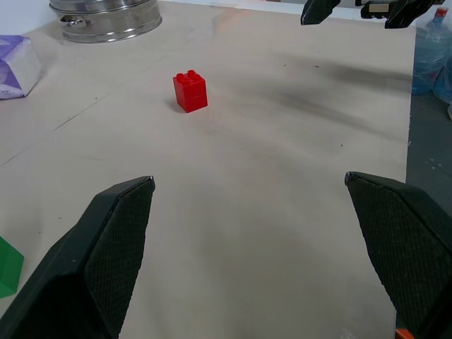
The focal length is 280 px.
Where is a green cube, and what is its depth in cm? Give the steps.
Location: (11, 259)
Opposite edges: (12, 246), (12, 294)
Size in the image = 294 - 246 = 48 px
True size: about 3.3 cm
Depth = focal length * true size / size in the image = 280 * 3.3 / 48 = 19.2 cm
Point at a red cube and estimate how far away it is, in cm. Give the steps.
Location: (191, 84)
Opposite edges: (187, 72), (194, 109)
Size in the image = sqrt((194 - 187)^2 + (109 - 72)^2) = 38 px
True size: about 4.6 cm
Depth = focal length * true size / size in the image = 280 * 4.6 / 38 = 33.9 cm
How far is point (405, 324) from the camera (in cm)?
6.9
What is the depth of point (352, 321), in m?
0.166
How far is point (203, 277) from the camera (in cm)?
19.1
